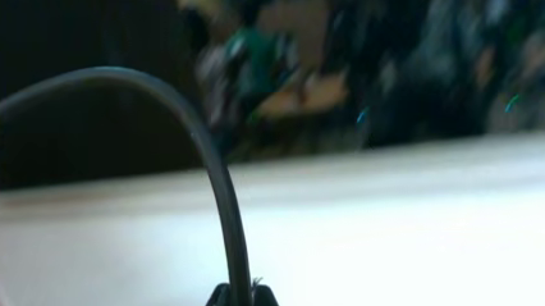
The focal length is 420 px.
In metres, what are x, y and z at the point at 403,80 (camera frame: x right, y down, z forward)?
(0.160, -0.089, 0.517)

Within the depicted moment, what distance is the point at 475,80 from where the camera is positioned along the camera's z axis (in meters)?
0.49

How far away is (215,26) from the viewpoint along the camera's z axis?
1.901ft

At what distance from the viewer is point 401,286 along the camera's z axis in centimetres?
45.1

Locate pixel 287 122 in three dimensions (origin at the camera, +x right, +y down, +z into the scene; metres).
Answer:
(0.020, -0.042, 0.577)

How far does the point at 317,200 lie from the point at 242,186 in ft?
0.34

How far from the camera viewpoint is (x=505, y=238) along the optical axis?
40.6cm

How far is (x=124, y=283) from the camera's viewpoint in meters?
0.56

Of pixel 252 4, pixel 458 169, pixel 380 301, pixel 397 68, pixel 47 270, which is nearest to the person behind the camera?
pixel 458 169

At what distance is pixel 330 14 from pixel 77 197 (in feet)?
1.39

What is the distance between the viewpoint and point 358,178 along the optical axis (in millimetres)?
458

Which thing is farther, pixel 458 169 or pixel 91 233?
pixel 91 233

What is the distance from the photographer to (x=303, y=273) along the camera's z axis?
1.569 ft

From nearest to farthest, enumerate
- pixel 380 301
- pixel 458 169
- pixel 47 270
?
1. pixel 458 169
2. pixel 380 301
3. pixel 47 270

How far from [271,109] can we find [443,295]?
0.31 m

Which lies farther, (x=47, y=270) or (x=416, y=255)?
(x=47, y=270)

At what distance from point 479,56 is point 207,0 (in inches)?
13.60

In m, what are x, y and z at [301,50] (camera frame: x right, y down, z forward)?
(0.037, -0.133, 0.545)

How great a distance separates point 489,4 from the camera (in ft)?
1.52

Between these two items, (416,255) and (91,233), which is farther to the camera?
(91,233)

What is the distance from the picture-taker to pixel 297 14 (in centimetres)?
53.4

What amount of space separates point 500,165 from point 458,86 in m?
0.13

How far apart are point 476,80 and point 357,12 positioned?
0.16m
